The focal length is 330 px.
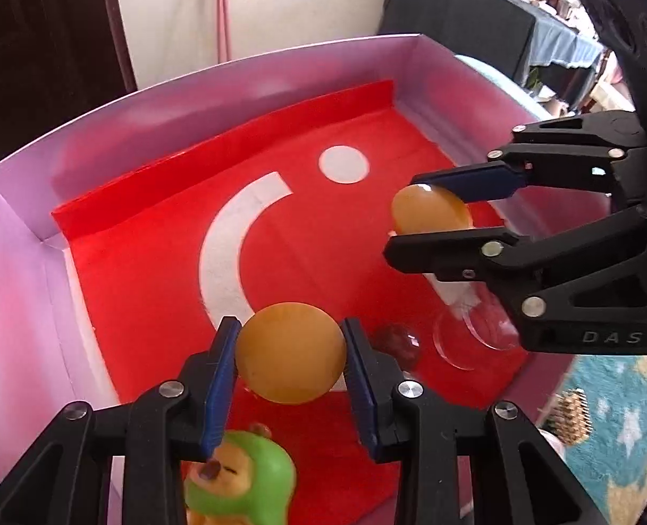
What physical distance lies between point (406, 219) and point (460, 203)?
29mm

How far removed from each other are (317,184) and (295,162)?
2.1 centimetres

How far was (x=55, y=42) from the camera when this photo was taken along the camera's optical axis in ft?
1.39

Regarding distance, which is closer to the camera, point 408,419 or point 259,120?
point 408,419

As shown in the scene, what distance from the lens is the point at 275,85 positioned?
173mm

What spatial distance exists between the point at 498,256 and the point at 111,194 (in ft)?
0.59

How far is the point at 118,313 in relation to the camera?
14.1 cm

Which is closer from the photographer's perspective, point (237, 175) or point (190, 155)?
point (190, 155)

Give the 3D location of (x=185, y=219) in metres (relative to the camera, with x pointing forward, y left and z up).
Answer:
(0.171, 0.076, 0.024)

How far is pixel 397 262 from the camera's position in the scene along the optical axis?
0.13m

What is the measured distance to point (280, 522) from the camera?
83mm

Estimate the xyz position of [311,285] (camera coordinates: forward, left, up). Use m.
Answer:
(0.165, 0.006, -0.011)

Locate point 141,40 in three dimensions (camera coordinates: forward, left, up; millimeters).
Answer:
(761, 573, 721)

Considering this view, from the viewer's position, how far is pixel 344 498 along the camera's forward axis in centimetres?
11.5

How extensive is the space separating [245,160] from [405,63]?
151 millimetres

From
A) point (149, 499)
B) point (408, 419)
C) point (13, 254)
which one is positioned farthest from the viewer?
point (13, 254)

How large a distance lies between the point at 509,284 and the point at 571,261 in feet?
0.07

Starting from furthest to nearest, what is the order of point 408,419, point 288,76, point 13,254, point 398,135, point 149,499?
point 398,135
point 288,76
point 13,254
point 408,419
point 149,499

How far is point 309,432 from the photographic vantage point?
0.13 meters

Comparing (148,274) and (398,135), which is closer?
(148,274)

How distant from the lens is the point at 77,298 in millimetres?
139

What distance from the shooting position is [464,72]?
19.4cm

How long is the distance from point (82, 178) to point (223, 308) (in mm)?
106
